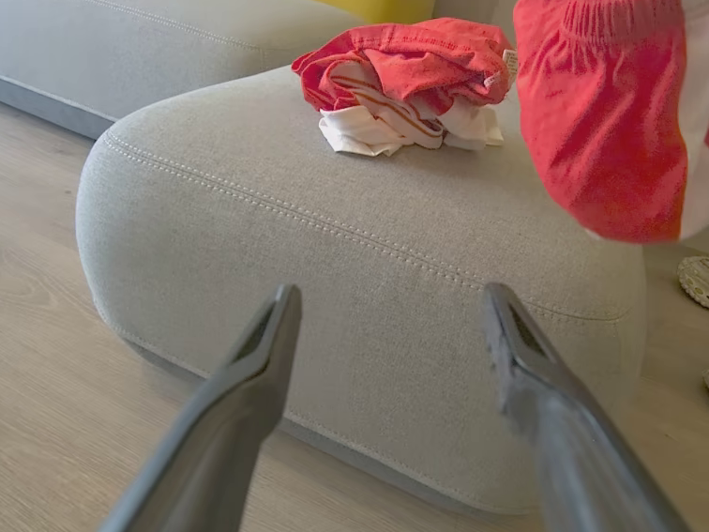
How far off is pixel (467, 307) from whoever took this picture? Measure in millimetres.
About 347 millimetres.
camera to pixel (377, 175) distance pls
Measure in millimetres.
Estimated at 395 millimetres.
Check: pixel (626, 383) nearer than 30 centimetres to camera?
no
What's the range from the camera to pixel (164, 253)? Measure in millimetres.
Around 437 millimetres.
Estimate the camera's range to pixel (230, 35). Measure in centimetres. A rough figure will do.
I'd estimate 77 centimetres.
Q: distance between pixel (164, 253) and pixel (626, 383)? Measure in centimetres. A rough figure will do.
Close to 42 centimetres.
